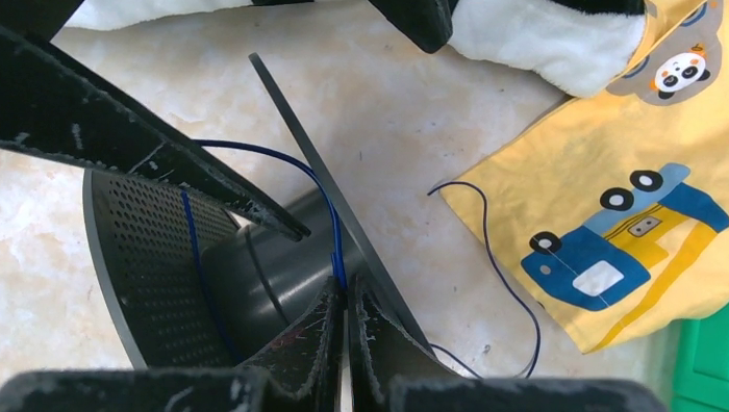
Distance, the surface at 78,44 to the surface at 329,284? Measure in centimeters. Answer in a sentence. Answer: The straight-line distance between the surface at 78,44 and the surface at 329,284 is 33.4 centimeters.
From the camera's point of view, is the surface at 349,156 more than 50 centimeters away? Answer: No
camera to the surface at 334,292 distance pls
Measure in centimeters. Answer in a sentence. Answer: The photo places the surface at 334,292 at a depth of 12.5 centimeters.
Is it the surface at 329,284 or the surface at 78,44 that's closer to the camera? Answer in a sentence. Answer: In this photo, of the surface at 329,284 and the surface at 78,44, the one closer to the camera is the surface at 329,284.
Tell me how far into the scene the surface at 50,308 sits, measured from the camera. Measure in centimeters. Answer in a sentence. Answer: The photo places the surface at 50,308 at a depth of 31.2 centimeters.
